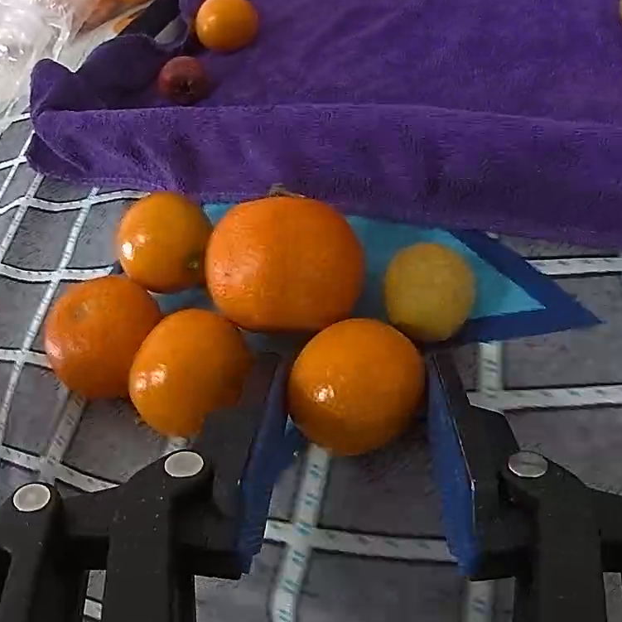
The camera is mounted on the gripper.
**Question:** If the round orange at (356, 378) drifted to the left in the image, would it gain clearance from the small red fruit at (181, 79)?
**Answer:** no

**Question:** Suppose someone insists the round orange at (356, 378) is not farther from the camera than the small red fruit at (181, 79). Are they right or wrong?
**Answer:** right

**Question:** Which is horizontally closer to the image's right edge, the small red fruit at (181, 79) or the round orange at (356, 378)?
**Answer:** the round orange

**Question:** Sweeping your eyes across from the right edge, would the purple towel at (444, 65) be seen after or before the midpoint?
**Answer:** before

